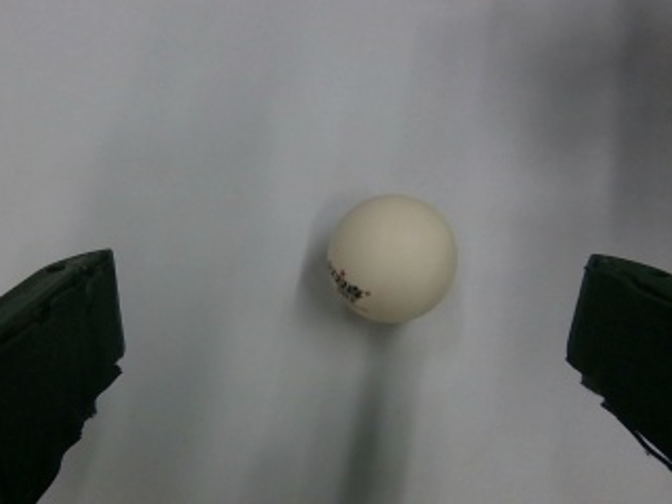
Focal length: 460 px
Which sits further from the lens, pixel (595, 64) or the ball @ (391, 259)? pixel (595, 64)
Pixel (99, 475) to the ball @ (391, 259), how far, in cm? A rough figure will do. 11cm
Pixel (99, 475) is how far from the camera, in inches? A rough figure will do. 5in
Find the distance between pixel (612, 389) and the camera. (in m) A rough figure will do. 0.07m
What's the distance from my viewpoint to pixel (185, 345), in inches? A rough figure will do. 6in
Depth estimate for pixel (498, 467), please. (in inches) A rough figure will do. 6in
